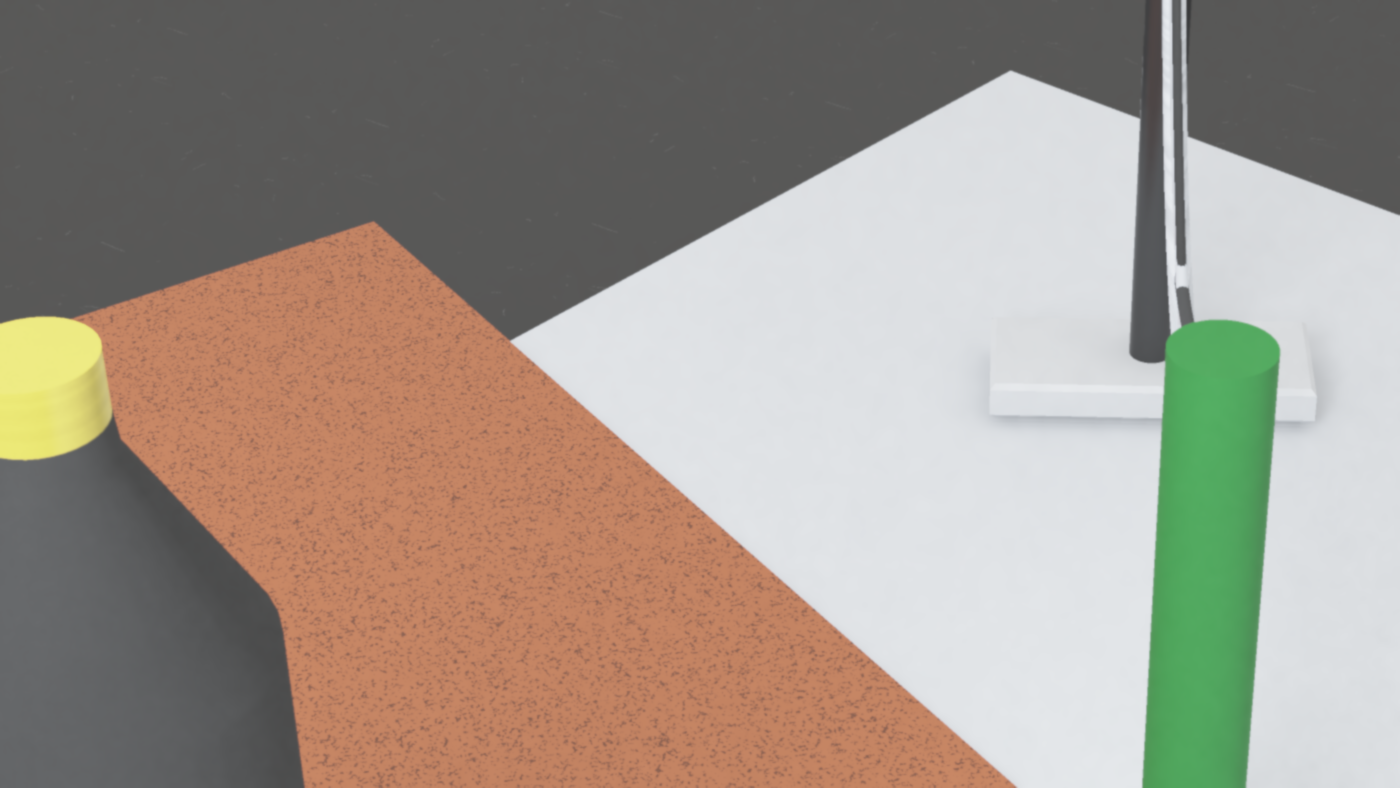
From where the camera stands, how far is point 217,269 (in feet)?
8.224

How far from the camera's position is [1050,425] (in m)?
1.157

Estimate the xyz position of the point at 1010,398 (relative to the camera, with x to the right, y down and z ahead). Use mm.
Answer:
(118, 2, 1153)

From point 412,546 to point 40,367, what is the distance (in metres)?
0.486

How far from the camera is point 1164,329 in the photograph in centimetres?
115.3

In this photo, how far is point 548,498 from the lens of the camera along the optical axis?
1125 millimetres

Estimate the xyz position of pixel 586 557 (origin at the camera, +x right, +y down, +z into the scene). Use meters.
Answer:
(-0.041, 0.059, 1.092)

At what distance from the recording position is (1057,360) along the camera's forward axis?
116.5 centimetres

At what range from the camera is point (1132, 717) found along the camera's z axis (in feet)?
3.303

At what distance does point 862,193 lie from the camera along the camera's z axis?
4.318ft

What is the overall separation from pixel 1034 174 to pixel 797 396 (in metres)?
0.205

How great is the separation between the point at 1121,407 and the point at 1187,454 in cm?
35.1

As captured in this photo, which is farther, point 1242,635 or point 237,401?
point 237,401

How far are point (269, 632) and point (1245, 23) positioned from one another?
227.7 centimetres

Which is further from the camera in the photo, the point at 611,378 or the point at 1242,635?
the point at 611,378

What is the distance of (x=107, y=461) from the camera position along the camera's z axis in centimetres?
63.2

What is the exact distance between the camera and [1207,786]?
858 millimetres

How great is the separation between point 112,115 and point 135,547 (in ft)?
7.133

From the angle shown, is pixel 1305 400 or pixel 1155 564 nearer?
pixel 1155 564

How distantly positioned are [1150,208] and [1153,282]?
0.032 meters

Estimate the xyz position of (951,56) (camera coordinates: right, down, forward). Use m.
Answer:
(0.231, -0.311, 2.789)
